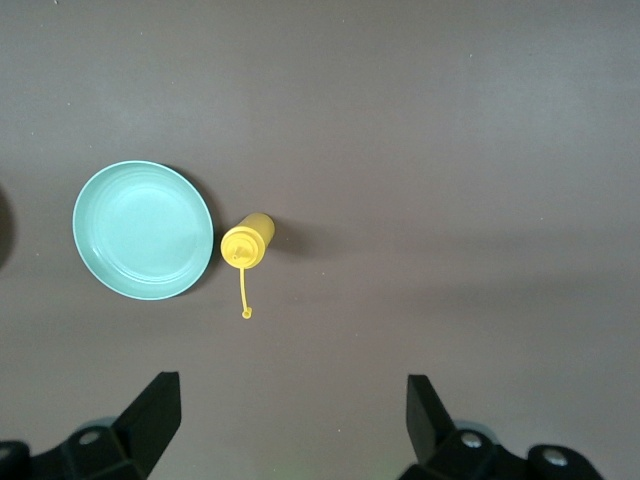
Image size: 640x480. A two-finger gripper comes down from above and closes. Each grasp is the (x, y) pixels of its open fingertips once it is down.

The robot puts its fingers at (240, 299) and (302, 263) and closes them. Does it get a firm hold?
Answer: No

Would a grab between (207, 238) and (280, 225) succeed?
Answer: Yes

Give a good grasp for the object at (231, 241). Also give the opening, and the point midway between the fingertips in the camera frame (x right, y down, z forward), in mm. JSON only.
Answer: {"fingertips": [[228, 218], [260, 282]], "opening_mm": 82, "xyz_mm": [-88, 10, 439]}

